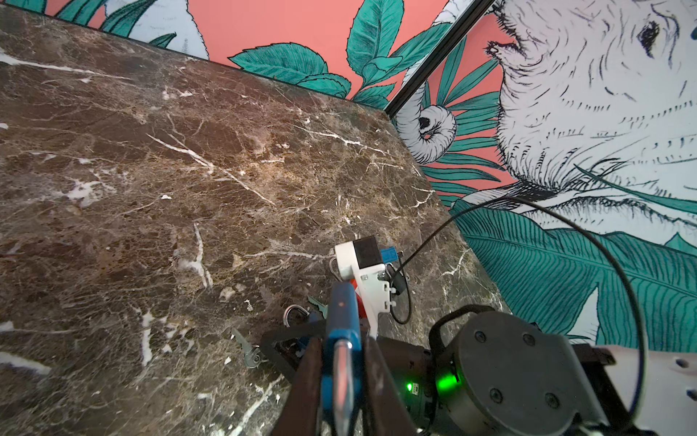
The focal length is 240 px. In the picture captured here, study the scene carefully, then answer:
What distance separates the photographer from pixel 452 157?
2.463 feet

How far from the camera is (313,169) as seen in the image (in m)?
0.442

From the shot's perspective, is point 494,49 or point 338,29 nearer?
point 338,29

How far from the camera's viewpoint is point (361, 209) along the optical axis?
1.535ft

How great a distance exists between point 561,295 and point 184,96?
34.79 inches

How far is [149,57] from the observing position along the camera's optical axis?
1.170ft

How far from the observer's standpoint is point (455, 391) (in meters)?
0.139

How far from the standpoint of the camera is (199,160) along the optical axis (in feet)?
1.050

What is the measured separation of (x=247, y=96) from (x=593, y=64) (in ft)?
2.370

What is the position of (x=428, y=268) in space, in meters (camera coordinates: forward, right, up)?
(0.494, 0.176, -0.110)

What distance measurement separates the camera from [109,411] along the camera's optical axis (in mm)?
176

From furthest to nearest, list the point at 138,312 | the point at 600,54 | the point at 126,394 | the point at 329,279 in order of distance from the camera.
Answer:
the point at 600,54 > the point at 329,279 > the point at 138,312 > the point at 126,394

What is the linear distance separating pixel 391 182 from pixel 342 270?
38.1 cm

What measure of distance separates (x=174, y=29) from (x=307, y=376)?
531mm

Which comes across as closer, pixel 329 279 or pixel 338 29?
pixel 329 279

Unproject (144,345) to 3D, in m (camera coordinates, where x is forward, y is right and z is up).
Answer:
(0.204, -0.164, -0.106)

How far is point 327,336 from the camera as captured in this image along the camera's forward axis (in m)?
0.081
